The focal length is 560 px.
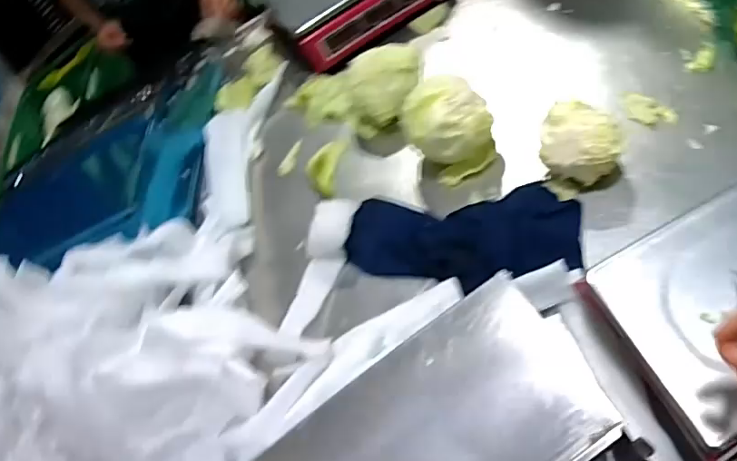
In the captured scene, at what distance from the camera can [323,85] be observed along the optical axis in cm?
92.5

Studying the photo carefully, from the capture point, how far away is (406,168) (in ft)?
2.673

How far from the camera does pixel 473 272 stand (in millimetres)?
647

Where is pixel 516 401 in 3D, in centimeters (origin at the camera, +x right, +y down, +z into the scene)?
(12.0, 14.1, 43.5)

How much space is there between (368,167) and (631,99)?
1.313 ft

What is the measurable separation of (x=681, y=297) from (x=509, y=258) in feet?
0.668

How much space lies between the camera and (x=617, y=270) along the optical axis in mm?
520

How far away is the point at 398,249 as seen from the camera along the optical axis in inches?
28.44

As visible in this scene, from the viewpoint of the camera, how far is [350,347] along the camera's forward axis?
65.8 cm

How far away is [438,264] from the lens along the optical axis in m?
0.680

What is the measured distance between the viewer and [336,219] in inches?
29.05

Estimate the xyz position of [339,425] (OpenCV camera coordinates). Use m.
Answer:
(-0.032, 0.170, 0.484)

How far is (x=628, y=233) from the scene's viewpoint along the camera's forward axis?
2.098 ft

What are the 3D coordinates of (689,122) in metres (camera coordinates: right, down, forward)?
(0.431, -0.169, 0.681)
